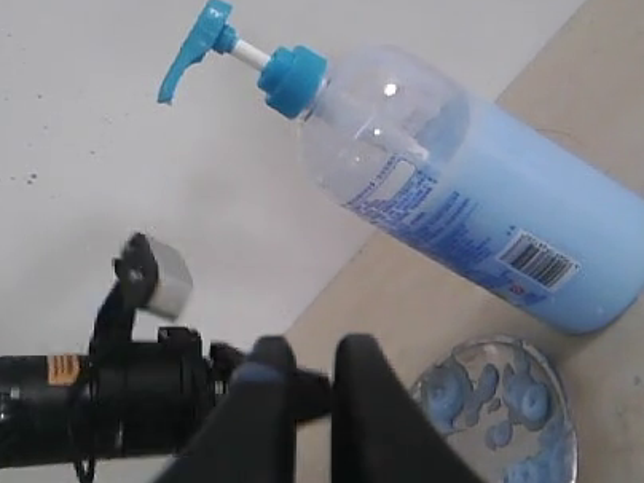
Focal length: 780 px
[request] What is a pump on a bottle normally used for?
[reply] It is pressed to dispense the liquid inside.
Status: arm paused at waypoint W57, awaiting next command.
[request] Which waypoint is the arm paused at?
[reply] W57
[request] what depth is pixel (396, 359) at
Use metres. Tell me briefly.
[reply] Around 0.609 metres.
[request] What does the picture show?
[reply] A black robot gripper is near a clear pump bottle of blue liquid and a round clear dish with blue blobs in it, on a tan surface by a pale wall.
[request] Is pixel (268, 208) nearer the camera than pixel (286, 477) is? Reply YES or NO.
[reply] NO
[request] I'd like the distance from the camera to the bottle at (494, 200). Use metres. Tell me briefly.
[reply] Roughly 0.380 metres from the viewpoint.
[request] If you stretched a string from pixel (120, 18) straight to the bottle at (494, 200), how long would it be? Use metres. Answer in a sentence.
[reply] They're about 0.397 metres apart.
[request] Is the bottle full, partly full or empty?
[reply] Partly full
